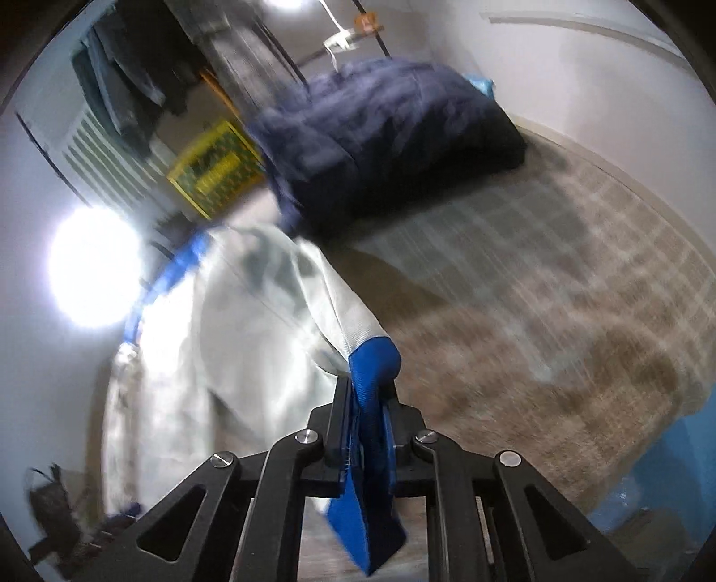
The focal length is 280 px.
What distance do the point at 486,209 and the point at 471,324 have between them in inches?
4.30

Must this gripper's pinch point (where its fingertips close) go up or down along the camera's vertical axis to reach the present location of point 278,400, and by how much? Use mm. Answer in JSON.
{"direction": "down", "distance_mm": 37}

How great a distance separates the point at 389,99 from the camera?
0.718 ft

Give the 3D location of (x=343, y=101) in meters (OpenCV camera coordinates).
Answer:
(-0.018, -0.245, 0.256)

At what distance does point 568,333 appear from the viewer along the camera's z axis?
128 mm

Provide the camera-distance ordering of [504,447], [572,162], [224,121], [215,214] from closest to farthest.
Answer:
[504,447] < [572,162] < [224,121] < [215,214]

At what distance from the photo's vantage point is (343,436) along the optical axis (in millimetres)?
77

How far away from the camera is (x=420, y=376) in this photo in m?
0.16

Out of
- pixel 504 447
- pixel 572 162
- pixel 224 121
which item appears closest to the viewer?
pixel 504 447

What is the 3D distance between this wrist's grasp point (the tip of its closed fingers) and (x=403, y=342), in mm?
61

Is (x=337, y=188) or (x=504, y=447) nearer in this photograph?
(x=504, y=447)

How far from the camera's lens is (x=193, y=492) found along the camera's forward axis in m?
0.05

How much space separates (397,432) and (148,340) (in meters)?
0.60

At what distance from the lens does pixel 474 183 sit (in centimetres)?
22.7

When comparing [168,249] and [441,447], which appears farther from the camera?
[168,249]

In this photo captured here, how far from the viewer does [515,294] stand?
0.519ft

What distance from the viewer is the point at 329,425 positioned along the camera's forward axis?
8.3 centimetres

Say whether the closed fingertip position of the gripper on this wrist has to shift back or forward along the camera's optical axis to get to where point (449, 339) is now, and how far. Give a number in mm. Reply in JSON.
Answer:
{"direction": "forward", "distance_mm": 37}

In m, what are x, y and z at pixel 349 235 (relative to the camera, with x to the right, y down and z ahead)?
(-0.009, -0.076, 0.272)

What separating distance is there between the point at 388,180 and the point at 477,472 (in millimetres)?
240

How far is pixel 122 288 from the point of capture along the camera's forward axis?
2.173 feet

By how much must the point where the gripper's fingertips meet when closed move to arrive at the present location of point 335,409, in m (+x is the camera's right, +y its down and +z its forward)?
(-0.009, -0.002, -0.038)

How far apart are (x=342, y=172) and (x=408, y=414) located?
21.3 centimetres

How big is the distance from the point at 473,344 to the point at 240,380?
209 millimetres

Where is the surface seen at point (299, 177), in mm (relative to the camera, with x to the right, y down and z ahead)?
(-57, -126, 238)

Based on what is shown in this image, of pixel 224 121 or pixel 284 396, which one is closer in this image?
pixel 284 396

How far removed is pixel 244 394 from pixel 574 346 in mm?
261
